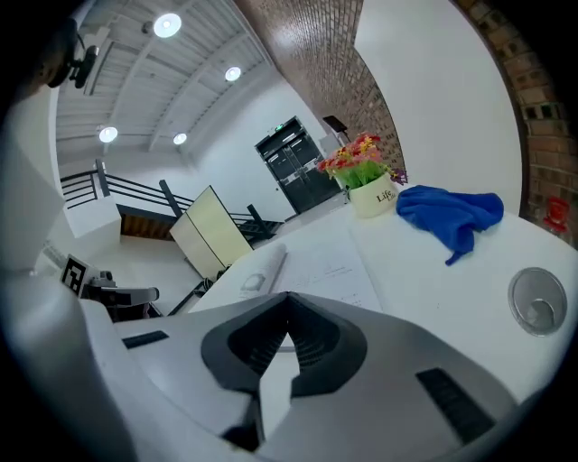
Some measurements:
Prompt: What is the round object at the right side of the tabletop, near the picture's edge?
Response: A clear, round cup or container

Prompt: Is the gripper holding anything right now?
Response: No, it doesn't appear to be holding anything

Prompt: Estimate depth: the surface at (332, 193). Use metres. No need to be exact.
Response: Estimated at 4.9 metres.

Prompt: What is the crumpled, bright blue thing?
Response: A blue cloth

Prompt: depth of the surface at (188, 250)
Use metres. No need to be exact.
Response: Its depth is about 2.7 metres.

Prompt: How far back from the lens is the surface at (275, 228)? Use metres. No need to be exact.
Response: Close to 5.2 metres.

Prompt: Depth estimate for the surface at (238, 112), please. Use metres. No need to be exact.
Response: Close to 4.3 metres.

